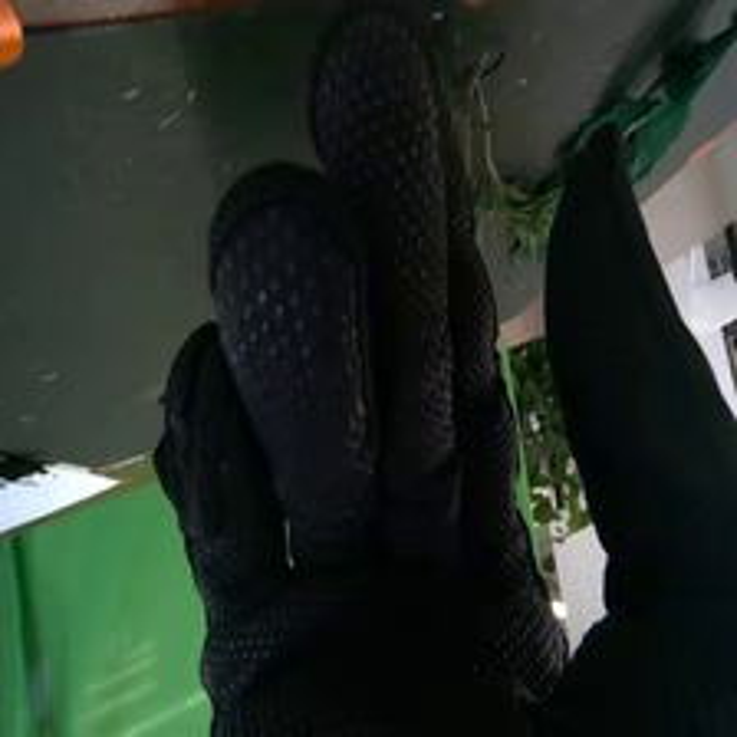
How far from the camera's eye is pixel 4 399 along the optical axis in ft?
0.59

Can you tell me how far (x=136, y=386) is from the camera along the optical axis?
0.22 metres

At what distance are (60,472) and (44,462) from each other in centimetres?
3.6

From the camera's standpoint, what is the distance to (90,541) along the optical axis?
1.15 meters

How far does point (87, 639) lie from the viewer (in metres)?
1.12

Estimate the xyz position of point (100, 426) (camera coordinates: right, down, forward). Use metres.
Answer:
(-0.182, 0.022, 0.246)

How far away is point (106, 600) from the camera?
1.14m

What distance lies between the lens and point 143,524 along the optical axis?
1180 mm

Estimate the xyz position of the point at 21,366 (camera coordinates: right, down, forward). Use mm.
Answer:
(-156, 0, 164)

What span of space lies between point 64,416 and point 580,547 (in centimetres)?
297.6

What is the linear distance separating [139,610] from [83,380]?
1.20m

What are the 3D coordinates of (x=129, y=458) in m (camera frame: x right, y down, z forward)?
(-0.214, 0.046, 0.326)

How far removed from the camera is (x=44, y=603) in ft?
3.62

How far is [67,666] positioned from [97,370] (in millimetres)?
1289

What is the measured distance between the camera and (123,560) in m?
1.16

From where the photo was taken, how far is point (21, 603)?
1.09 m

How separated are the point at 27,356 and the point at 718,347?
11.990 feet

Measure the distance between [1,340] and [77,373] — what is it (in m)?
0.04
